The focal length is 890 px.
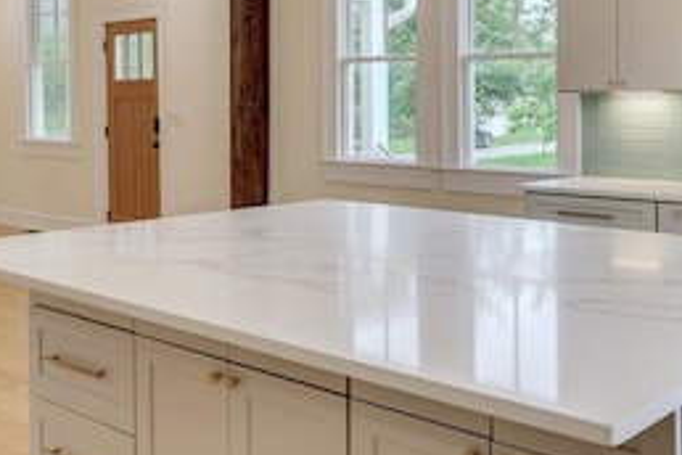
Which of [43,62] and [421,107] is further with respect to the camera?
[43,62]

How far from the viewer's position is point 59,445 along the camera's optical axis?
2903 millimetres

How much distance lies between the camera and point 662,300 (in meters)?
1.76

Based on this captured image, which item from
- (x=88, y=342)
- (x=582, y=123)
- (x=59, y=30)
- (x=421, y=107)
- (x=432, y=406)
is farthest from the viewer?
(x=59, y=30)

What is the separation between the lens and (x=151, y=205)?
8.15 metres

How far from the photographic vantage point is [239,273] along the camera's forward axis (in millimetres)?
2230

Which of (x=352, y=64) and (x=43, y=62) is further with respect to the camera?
(x=43, y=62)

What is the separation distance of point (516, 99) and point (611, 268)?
315 cm

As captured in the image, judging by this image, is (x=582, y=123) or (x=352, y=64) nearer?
(x=582, y=123)

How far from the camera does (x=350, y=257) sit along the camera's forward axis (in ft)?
7.79

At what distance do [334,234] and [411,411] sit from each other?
108 cm

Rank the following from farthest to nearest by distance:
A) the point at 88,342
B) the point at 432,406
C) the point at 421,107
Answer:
the point at 421,107 > the point at 88,342 > the point at 432,406

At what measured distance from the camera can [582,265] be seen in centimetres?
215

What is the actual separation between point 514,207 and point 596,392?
396 cm

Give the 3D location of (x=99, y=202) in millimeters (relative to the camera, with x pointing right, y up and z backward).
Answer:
(-2172, 270, -8743)

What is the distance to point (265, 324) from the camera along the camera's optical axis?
5.74 ft

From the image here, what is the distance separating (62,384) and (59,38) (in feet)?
23.5

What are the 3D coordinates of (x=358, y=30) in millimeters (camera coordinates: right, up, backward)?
(125, 1347, -6021)

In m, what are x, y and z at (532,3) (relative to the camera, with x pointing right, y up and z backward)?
(1.10, 1.29, -4.92)

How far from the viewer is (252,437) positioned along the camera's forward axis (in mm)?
2145

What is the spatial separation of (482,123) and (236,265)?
3280 millimetres

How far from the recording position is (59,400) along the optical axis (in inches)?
113

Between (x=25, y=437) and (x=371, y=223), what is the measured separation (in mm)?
1765
